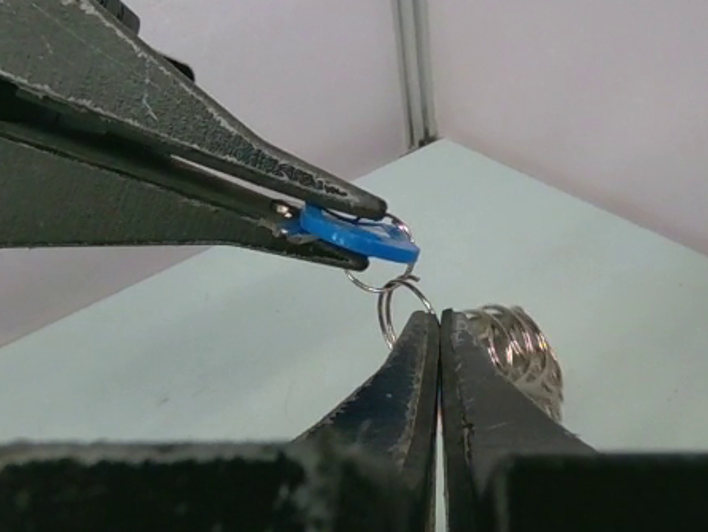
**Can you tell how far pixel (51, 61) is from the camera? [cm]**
13.5 centimetres

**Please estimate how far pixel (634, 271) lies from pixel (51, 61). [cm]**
59.0 centimetres

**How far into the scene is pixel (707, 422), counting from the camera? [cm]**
47.8 centimetres

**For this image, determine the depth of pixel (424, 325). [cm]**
13.1 centimetres

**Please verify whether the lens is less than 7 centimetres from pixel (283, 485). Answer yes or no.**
Yes

